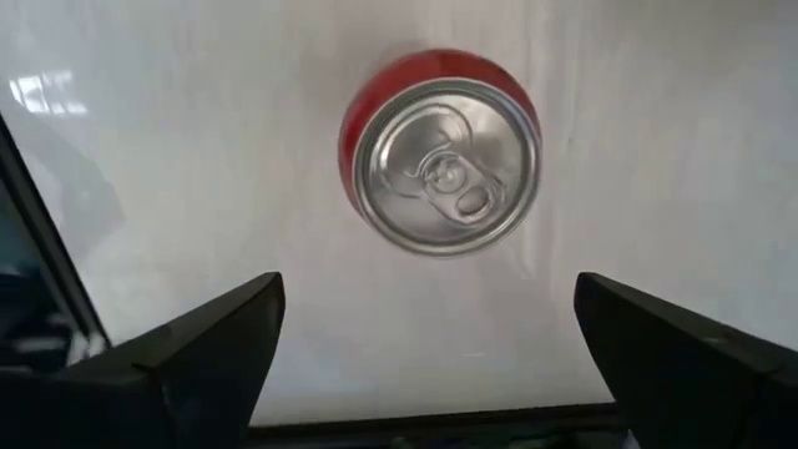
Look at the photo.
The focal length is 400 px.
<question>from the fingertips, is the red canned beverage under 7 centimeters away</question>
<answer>yes</answer>
